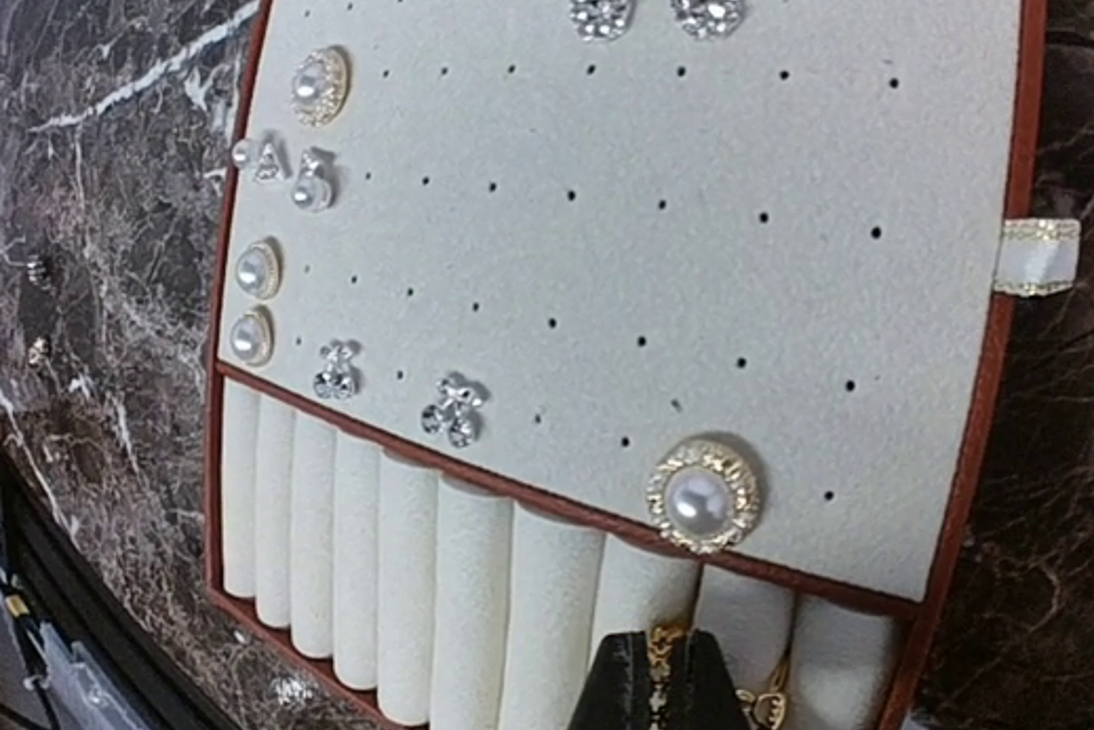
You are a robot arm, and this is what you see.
> In this photo, which edge of the tiny silvery stud at pixel (452, 416) faces toward the round pearl stud at pixel (705, 486): left or right?
right
> If the round pearl stud at pixel (705, 486) is to end up where the tiny silvery stud at pixel (452, 416) is now, must it go right or left in the camera view?
left
